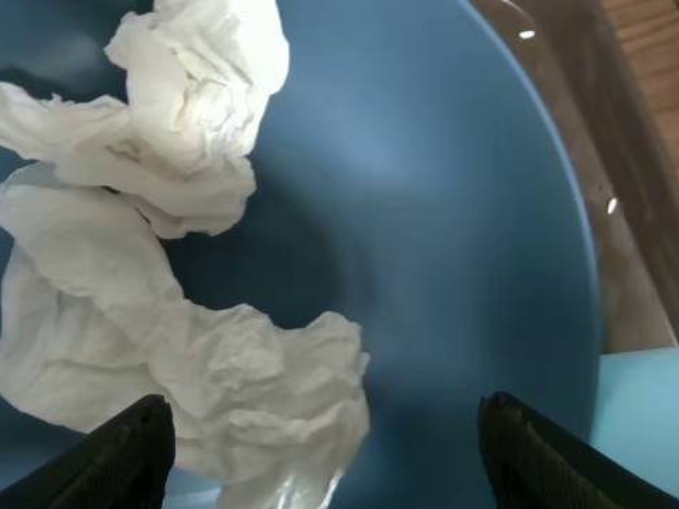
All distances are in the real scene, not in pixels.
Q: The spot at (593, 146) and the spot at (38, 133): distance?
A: It's about 7.4 inches.
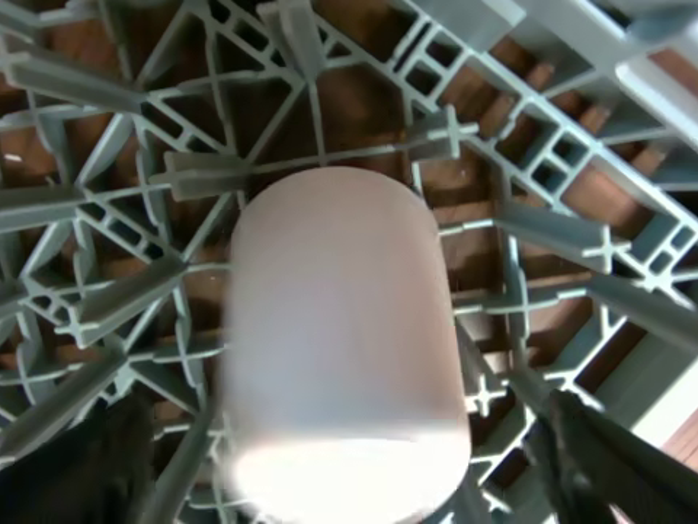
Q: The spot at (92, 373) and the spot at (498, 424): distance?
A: It's about 7.3 inches.
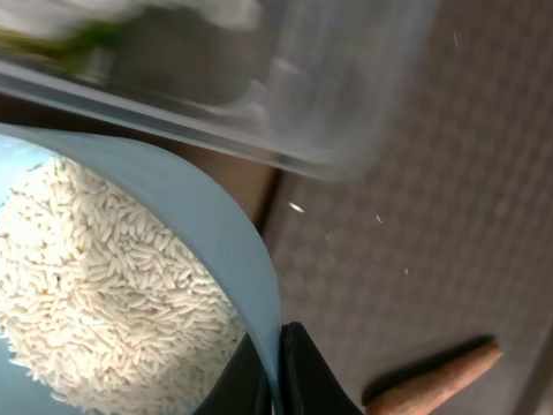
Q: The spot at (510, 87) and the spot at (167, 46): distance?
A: It's about 8.9 inches.
